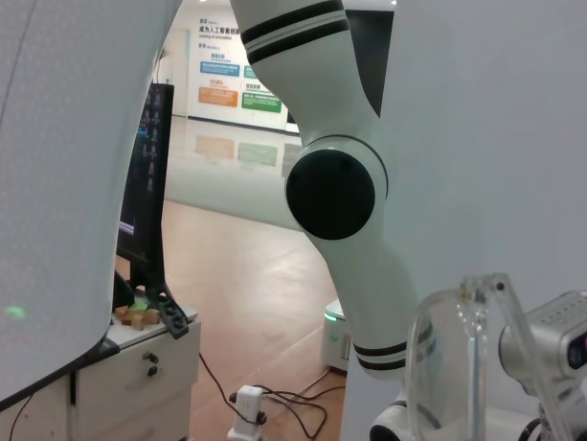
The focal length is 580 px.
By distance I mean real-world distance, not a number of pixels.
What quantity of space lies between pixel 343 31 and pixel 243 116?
748.1cm

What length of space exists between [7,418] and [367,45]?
565.3cm

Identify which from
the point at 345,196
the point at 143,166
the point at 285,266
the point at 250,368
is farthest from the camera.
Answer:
the point at 285,266

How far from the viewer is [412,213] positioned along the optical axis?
71.5 cm

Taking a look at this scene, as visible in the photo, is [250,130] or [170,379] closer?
[170,379]

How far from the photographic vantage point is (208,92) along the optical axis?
7.905 m

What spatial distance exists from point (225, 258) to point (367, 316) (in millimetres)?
2973

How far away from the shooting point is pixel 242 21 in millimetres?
369

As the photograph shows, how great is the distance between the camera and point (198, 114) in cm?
803.9

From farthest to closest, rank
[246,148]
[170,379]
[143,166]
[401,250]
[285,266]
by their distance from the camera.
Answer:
[246,148]
[285,266]
[170,379]
[143,166]
[401,250]

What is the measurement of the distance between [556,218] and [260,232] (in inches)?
131.20

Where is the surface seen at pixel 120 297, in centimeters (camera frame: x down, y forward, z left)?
(17.6, 133.3, 39.6)

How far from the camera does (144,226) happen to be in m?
1.115

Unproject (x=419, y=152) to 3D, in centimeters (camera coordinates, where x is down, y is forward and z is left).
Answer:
(-8.1, 69.6, -15.2)

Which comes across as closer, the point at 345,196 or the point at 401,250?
the point at 345,196

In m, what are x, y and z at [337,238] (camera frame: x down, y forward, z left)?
(0.012, 0.377, -0.029)

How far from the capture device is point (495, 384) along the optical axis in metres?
0.693

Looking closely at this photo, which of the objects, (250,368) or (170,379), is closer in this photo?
(170,379)

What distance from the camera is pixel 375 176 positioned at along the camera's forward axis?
365 millimetres

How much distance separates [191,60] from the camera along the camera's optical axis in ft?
26.085

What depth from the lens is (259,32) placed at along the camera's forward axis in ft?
1.190

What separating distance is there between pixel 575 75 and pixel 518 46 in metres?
0.066

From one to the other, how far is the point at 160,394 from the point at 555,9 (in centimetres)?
110.5
